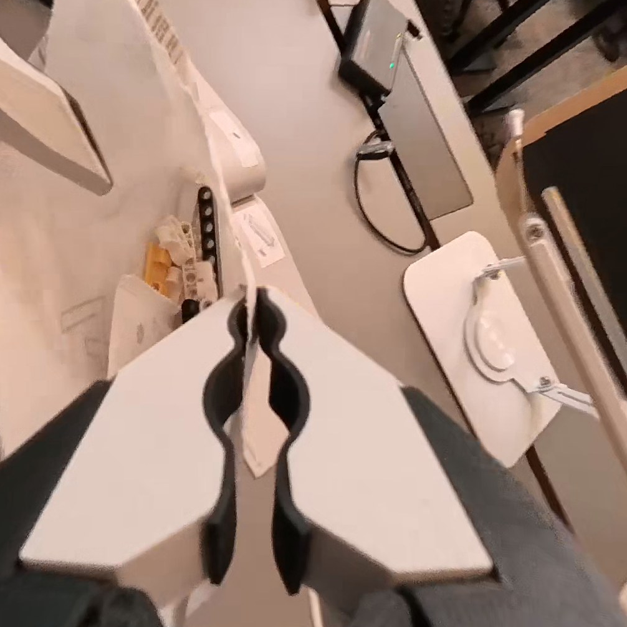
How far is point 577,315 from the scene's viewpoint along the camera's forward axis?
386mm

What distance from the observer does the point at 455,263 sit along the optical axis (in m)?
0.561

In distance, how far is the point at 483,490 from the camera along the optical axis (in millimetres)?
77

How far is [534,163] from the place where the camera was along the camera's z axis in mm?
388

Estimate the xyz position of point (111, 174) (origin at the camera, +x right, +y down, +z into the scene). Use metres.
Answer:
(-0.060, -0.041, 0.143)

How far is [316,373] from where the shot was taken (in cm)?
9.8

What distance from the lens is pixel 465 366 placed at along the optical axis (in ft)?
1.717

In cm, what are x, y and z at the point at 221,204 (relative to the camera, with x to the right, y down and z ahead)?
(-2.6, -2.9, 13.4)

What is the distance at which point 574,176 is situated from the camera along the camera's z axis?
15.03 inches

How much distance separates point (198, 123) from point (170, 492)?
101mm

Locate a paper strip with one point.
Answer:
(178, 58)

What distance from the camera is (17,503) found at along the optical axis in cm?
6.6
